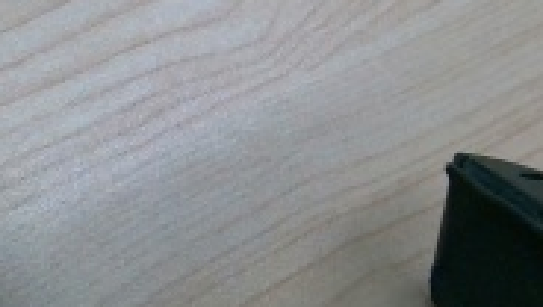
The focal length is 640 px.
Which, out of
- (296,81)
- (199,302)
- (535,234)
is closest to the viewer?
(535,234)

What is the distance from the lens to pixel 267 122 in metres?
0.12

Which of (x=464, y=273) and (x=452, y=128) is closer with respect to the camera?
(x=464, y=273)

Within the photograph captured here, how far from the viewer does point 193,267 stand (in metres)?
0.10

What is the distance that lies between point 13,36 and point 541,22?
10.5 centimetres

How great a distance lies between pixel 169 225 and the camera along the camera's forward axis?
4.16 inches

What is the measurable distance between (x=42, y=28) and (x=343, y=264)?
7.1cm

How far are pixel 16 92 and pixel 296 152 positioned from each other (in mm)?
52

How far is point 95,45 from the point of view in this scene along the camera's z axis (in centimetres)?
12.1

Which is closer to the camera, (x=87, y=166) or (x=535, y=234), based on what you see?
(x=535, y=234)

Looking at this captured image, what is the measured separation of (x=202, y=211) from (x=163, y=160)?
1.1cm

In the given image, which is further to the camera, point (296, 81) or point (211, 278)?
point (296, 81)

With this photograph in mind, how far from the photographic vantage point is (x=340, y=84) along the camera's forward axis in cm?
12.6

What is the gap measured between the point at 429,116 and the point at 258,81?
0.105 ft

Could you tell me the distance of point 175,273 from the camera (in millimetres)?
102

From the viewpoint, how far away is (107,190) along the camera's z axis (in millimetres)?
106

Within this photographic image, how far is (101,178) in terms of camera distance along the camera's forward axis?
4.23 inches

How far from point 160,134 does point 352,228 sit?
37 mm

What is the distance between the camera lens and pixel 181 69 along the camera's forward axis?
121 millimetres

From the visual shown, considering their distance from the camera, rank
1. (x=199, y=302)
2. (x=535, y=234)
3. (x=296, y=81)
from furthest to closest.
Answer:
(x=296, y=81) → (x=199, y=302) → (x=535, y=234)

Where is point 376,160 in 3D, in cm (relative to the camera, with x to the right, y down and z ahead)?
(1.8, 0.2, 11.9)

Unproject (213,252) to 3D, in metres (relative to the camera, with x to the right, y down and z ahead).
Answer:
(-0.010, 0.016, 0.105)

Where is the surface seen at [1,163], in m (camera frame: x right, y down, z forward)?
(-0.046, 0.001, 0.105)
